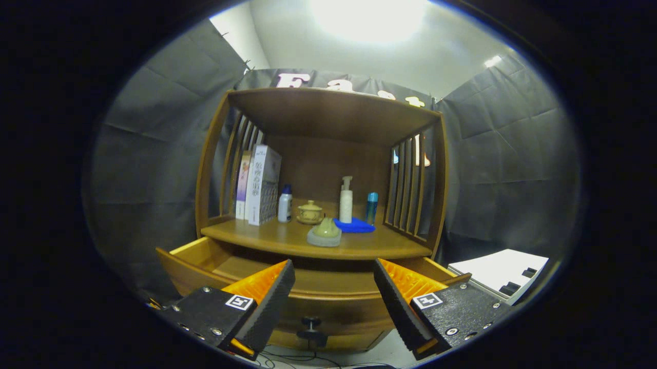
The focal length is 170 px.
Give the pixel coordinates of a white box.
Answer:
(500, 274)

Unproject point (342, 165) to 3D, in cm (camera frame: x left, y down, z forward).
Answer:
(-3.6, -11.4, 64.8)

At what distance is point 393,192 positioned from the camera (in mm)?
619

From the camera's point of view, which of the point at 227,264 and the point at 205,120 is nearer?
the point at 227,264

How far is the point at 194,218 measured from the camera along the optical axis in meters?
0.69

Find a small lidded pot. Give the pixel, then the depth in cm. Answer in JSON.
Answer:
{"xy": [310, 212], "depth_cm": 51.3}

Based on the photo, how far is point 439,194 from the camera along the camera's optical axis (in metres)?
0.33

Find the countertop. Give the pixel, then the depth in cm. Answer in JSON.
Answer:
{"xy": [380, 246], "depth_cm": 35.5}

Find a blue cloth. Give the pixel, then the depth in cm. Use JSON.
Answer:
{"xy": [355, 225], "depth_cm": 48.2}

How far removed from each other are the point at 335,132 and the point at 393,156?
251mm

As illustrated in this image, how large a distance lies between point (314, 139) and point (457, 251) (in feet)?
3.63

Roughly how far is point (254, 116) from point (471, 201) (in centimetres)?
118.1

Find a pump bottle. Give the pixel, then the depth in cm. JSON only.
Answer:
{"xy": [346, 201], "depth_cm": 55.9}

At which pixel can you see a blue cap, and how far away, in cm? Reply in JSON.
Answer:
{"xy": [287, 189], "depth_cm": 50.6}

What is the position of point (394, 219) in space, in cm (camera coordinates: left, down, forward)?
(-21.4, 11.3, 54.9)

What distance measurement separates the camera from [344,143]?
2.133 ft

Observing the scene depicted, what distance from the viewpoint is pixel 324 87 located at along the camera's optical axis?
1088 mm

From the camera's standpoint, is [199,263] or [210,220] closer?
[199,263]

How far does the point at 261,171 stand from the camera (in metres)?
0.42

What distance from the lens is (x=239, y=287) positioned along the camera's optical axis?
83 millimetres

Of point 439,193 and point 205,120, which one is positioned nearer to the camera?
point 439,193

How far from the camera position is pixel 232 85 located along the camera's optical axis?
91.3 cm

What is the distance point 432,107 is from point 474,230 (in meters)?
1.25
